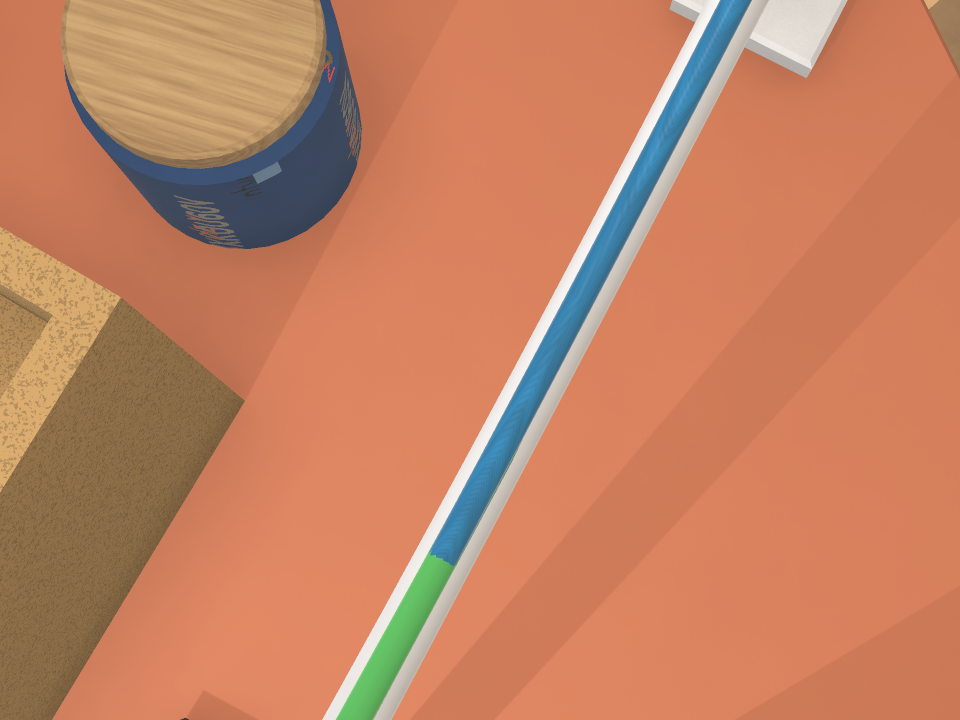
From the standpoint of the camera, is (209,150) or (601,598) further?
(601,598)

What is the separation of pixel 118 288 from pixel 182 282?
2.4 cm

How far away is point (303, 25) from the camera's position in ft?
1.73

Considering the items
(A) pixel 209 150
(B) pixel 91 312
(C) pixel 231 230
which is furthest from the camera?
(C) pixel 231 230

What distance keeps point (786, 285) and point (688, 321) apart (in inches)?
1.52

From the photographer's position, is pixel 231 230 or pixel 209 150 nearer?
pixel 209 150

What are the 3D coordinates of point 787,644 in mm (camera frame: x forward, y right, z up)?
(626, 110, -102)

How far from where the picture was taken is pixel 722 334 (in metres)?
0.64

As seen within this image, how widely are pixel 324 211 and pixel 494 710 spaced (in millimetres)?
190

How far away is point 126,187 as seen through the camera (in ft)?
2.13

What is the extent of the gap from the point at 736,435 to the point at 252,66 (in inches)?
8.96

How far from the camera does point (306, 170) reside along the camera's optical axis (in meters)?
0.57

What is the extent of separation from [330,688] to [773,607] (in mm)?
161

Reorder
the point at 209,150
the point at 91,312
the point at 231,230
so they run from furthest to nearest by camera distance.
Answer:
the point at 231,230, the point at 209,150, the point at 91,312

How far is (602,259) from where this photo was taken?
0.39 meters

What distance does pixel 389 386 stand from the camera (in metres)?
0.64

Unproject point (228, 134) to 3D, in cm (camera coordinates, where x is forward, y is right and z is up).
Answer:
(52.4, -7.5, 6.8)

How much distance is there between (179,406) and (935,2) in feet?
3.65

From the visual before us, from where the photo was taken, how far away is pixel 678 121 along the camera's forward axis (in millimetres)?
393

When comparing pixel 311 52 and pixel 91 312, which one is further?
pixel 311 52

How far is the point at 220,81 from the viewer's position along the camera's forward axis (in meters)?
0.53

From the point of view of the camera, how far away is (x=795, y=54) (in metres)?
0.64

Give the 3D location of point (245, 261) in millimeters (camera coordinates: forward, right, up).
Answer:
(646, -87, 36)
